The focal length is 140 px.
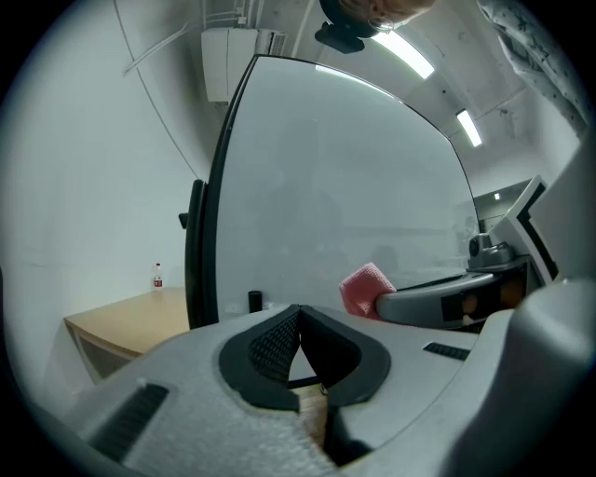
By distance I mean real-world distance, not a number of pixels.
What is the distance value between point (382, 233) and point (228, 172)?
0.29 metres

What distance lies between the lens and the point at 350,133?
10.72 inches

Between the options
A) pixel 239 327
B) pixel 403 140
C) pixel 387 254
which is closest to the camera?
pixel 239 327

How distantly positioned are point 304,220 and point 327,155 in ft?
0.46

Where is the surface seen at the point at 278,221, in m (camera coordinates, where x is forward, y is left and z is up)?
(0.199, 0.027, 0.022)

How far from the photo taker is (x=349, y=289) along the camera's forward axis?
0.433 ft

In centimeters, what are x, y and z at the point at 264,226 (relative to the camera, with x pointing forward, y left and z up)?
(19.2, 4.7, 1.4)

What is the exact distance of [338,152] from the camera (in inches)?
9.88

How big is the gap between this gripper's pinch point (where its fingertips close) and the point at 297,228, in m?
0.12

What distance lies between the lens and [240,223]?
18.5 centimetres

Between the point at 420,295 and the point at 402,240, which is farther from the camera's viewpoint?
the point at 402,240

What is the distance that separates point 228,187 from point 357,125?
13.47 inches

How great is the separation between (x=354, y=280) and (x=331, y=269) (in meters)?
0.08

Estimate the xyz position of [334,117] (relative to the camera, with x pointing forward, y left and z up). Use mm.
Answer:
(270, -87, 282)

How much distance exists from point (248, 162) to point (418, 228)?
15.79 inches

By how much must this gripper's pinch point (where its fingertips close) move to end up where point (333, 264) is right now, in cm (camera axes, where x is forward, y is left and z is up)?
(10.3, -4.8, 1.1)

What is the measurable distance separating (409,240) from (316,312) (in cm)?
30.3

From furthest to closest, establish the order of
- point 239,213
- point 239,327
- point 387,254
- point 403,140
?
1. point 403,140
2. point 387,254
3. point 239,213
4. point 239,327

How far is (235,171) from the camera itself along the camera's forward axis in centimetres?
19.3

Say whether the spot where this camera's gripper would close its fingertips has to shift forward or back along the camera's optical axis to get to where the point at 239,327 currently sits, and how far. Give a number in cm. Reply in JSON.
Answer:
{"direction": "back", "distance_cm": 4.1}

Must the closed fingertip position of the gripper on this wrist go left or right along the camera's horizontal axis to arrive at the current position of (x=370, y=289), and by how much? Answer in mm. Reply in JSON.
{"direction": "right", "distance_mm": 63}

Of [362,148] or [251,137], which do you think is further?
[362,148]

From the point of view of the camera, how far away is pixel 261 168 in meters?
0.20

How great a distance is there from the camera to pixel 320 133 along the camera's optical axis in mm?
248

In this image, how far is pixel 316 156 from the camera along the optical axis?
0.769 ft

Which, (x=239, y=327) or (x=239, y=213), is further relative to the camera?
(x=239, y=213)

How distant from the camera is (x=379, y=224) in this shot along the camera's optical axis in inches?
9.88
